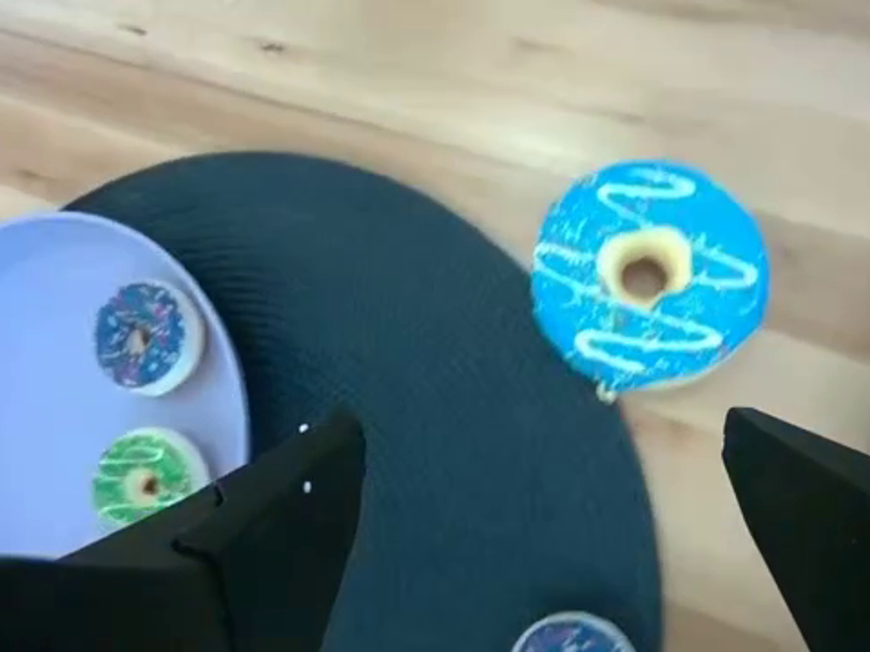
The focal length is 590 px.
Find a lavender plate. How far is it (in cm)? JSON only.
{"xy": [20, 413], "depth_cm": 27.3}
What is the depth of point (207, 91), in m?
0.275
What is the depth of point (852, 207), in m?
0.219
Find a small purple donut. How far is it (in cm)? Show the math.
Pixel: (149, 325)
Edge pixels: (110, 376), (187, 299)
Size in pixels = √((187 − 110)² + (376 − 299)²) = 109 px
Actual size ≈ 4.8 cm
Distance from the camera = focal length × actual size / size in pixels = 590 × 4.8 / 109 = 26.0 cm
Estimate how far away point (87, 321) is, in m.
0.268
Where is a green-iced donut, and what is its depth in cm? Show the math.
Pixel: (153, 469)
Edge pixels: (93, 496), (192, 447)
Size in pixels = √((192 − 93)² + (496 − 447)²) = 110 px
Actual size ≈ 4.7 cm
Distance from the camera = focal length × actual size / size in pixels = 590 × 4.7 / 110 = 25.2 cm
